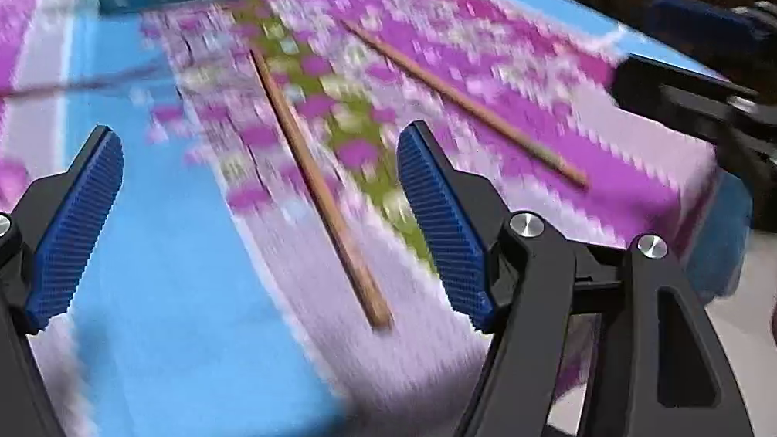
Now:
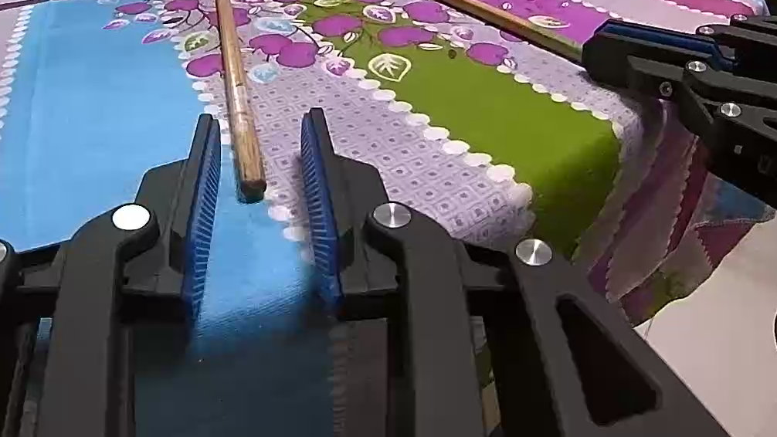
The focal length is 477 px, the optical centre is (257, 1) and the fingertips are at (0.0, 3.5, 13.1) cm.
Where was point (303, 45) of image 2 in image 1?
[329, 180]
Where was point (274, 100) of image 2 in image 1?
[307, 245]
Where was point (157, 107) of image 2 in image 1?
[214, 256]
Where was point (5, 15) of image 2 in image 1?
[41, 107]
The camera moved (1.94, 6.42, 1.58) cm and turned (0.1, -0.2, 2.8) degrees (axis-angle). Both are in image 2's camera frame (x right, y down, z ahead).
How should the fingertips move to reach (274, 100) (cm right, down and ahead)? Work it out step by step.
Match in image 1: (307, 245)
Lens distortion: too large to triangulate
Depth ≈ 15.7 cm
Right of the camera = (x - centre x) × depth / focal length = (274 - 257) × 15.7 / 477 = 0.6 cm
Down from the camera = (y - centre y) × depth / focal length = (100 - 1) × 15.7 / 477 = 3.3 cm
From the fingertips = (right, down, depth) - fingertips = (0.6, 3.3, 15.7) - (0.0, 3.5, 13.1) = (0.6, -0.2, 2.6) cm
Is that point where the fingertips would close? no
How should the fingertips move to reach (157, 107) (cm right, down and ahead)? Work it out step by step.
Match in image 1: (214, 256)
Lens distortion: too large to triangulate
Depth ≈ 15.7 cm
Right of the camera ≈ -3.4 cm
Down from the camera ≈ 3.6 cm
From the fingertips = (right, down, depth) - fingertips = (-3.4, 3.6, 15.7) - (0.0, 3.5, 13.1) = (-3.4, 0.1, 2.6) cm
Is that point where the fingertips would close? no
